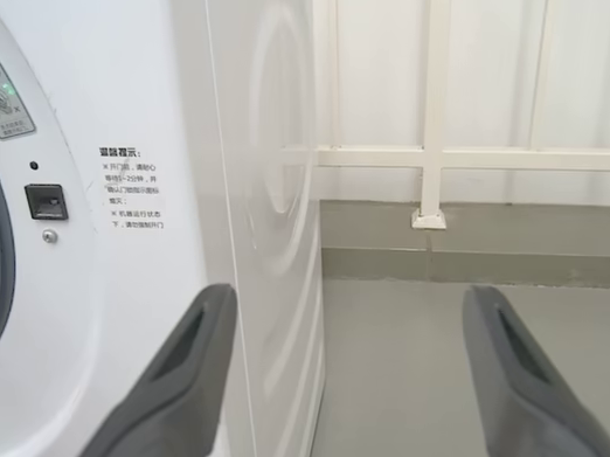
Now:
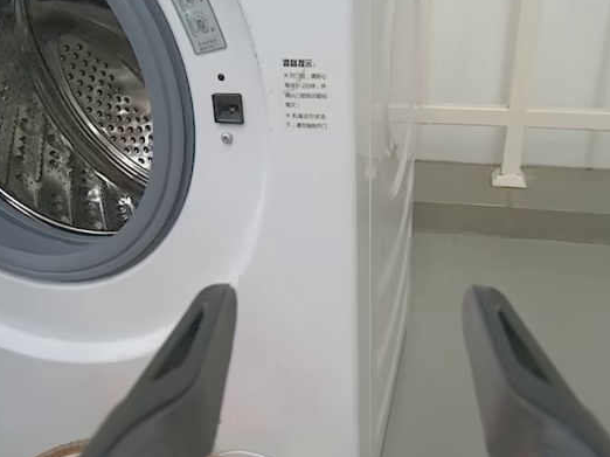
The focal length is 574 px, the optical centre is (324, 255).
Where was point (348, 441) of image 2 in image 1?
out of view
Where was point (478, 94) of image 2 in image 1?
[394, 134]
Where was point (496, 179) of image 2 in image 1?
[415, 221]
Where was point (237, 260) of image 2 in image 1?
[79, 374]
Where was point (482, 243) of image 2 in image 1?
[403, 289]
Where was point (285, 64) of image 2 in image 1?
[103, 154]
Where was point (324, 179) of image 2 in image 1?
[167, 286]
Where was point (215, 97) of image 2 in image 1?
[30, 189]
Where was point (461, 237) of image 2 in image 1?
[382, 283]
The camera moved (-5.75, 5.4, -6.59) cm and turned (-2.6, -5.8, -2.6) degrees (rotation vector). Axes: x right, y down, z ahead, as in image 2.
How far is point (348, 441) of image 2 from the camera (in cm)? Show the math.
In image 1: out of view, so can't triangulate
Estimated depth ≈ 53.2 cm
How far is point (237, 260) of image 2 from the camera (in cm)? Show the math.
In image 1: (79, 374)
Lens distortion: small
Corrected for the turn = (79, 374) rotated by (2.6, 5.8, 2.6) degrees = (142, 334)
Shift in x = 142 - 237 = -95 px
Pixels from centre = 142 - 324 = -182 px
Depth = (focal length · move right - pixels from centre · move ahead) / shift = (574 · (-5.75) - (-182) · (-6.59)) / (-95) = (-3300.5 - 1199.38) / (-95) = -4499.88 / (-95) = 47.4 cm
